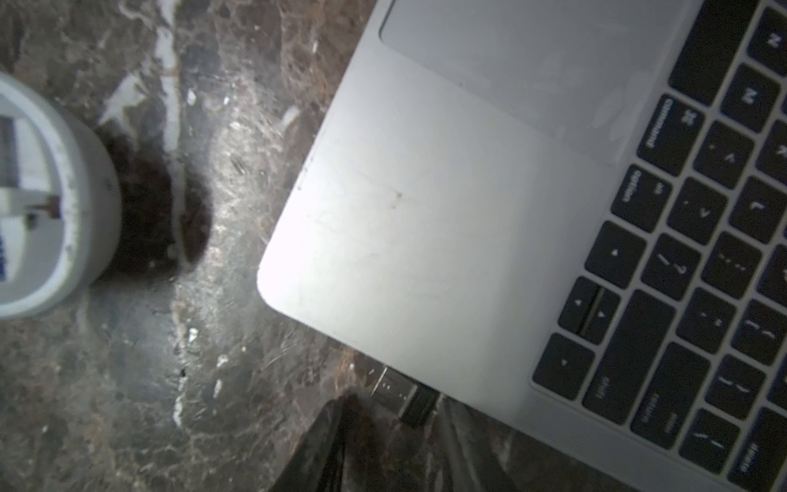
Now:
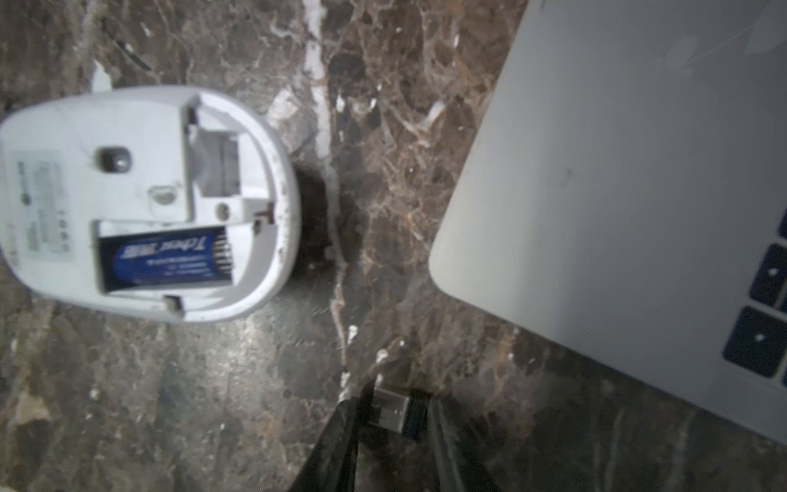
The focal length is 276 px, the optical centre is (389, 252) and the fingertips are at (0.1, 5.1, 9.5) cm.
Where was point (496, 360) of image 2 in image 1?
[338, 369]
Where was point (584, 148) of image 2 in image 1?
[417, 170]
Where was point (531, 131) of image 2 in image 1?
[371, 148]
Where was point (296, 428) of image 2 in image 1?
[127, 432]
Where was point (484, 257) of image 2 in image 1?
[317, 269]
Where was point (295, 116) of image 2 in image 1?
[142, 105]
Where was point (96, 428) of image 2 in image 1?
out of view
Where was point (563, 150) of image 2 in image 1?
[399, 170]
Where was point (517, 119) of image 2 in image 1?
[357, 133]
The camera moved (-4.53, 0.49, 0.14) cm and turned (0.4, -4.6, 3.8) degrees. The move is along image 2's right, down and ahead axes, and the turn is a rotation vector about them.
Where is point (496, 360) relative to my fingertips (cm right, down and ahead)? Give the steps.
Match in image 1: (338, 369)
Lens distortion: small
Corrected for the turn = (338, 369) rotated by (-0.4, 4.6, -3.8) degrees = (368, 372)
Shift in x = 368 - 496 = -128 px
Pixels from centre = 368 - 389 = -21 px
Depth = (focal length * move right - pixels from centre * move ahead) / shift = (276 * (-4.53) - (-21) * 0.14) / (-128) = (-1250.28 - (-2.94)) / (-128) = -1247.34 / (-128) = 9.7 cm
Right of the camera ≈ 3.8 cm
Down from the camera ≈ 3.5 cm
From the fingertips = (right, down, depth) - fingertips = (3.8, 3.5, 9.7) - (0.1, 5.1, 9.5) = (3.7, -1.6, 0.2) cm
Between the fingers? maybe
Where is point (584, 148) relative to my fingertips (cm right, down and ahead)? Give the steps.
Match in image 1: (417, 170)
Lens distortion: small
Corrected for the turn = (417, 170) rotated by (-0.4, 4.6, -3.8) degrees = (434, 169)
Shift in x = 434 - 584 = -150 px
Pixels from centre = 434 - 389 = 45 px
Depth = (focal length * move right - pixels from centre * move ahead) / shift = (276 * (-4.53) - 45 * 0.14) / (-150) = (-1250.28 - 6.3) / (-150) = -1256.58 / (-150) = 8.4 cm
Right of the camera ≈ 5.9 cm
Down from the camera ≈ -3.0 cm
From the fingertips = (right, down, depth) - fingertips = (5.9, -3.0, 8.4) - (0.1, 5.1, 9.5) = (5.8, -8.1, -1.1) cm
Between the fingers? no
